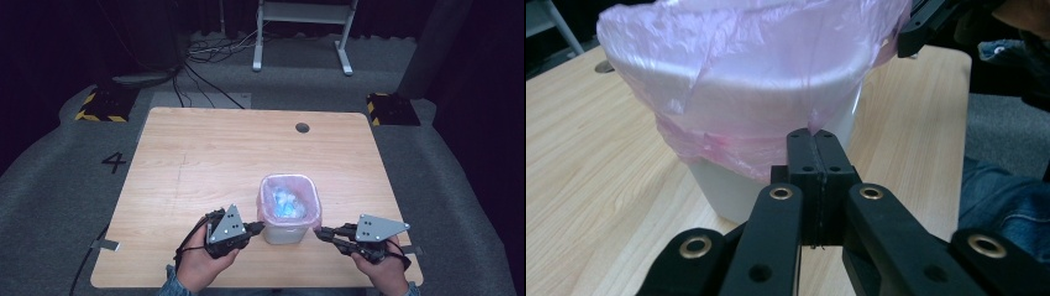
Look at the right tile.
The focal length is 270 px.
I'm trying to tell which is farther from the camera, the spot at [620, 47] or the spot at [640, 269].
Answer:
the spot at [640, 269]
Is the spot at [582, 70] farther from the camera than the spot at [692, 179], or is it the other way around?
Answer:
the spot at [582, 70]
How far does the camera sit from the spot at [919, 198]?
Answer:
roughly 239 mm
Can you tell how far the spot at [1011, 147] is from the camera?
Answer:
roughly 1065 mm
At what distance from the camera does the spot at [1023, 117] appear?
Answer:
roughly 1176 mm
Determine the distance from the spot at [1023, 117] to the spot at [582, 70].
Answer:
roughly 1562 mm
